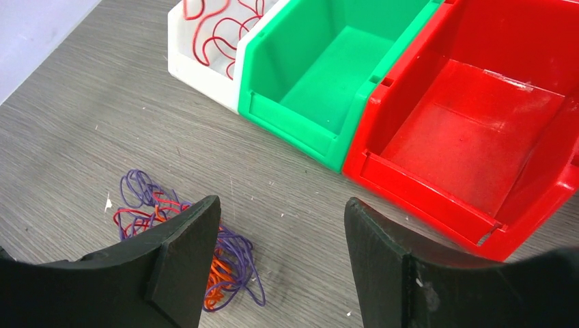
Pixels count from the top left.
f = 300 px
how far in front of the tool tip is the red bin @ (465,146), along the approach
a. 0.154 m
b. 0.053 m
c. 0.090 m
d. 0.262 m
c.

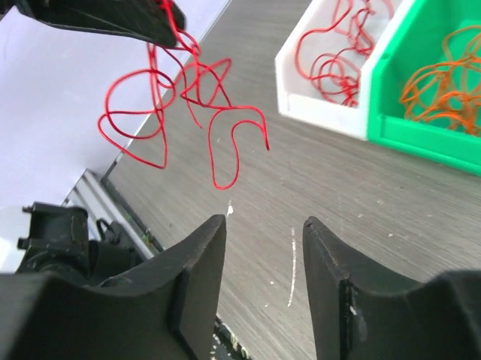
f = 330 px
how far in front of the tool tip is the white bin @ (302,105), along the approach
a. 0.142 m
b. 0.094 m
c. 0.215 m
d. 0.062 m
c.

